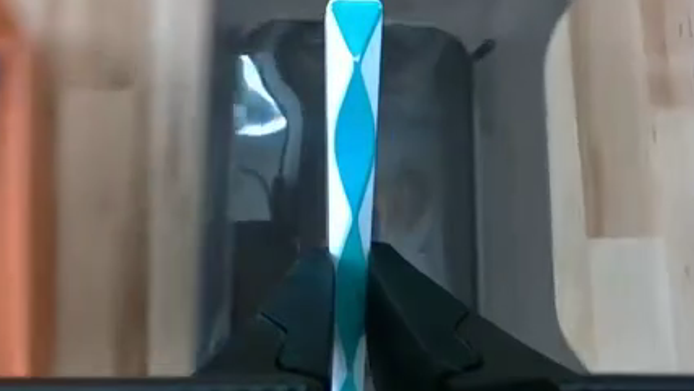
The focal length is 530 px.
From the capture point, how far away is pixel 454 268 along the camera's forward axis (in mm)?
262

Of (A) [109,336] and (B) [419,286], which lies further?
(A) [109,336]

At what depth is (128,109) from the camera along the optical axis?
244 mm

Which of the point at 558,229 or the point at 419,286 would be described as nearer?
the point at 419,286

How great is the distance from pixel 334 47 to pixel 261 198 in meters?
0.165

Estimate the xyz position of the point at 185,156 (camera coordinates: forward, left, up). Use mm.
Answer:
(247, 78, 19)

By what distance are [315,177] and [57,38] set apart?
0.142 metres

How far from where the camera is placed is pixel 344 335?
9.6 centimetres

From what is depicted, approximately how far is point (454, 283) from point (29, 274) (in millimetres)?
199

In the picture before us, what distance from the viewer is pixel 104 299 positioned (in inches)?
9.28

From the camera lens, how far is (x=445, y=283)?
0.854ft

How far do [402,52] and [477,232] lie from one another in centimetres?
9.8

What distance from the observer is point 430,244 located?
0.854 ft

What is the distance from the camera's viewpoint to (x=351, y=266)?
0.095 meters

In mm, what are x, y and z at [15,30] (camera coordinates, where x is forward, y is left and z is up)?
(236, 159, 79)

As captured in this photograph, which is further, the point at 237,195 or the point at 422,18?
the point at 422,18

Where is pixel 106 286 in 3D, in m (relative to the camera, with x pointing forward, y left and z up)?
(0.236, 0.112, -0.042)

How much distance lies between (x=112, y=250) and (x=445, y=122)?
6.81 inches

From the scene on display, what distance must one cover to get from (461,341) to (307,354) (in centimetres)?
2.0

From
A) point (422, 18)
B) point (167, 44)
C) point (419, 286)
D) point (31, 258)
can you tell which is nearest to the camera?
point (419, 286)

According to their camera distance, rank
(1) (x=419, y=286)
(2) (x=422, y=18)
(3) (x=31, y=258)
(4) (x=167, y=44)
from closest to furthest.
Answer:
1. (1) (x=419, y=286)
2. (3) (x=31, y=258)
3. (4) (x=167, y=44)
4. (2) (x=422, y=18)

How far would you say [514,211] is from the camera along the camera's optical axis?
271mm

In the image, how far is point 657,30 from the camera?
11.58 inches
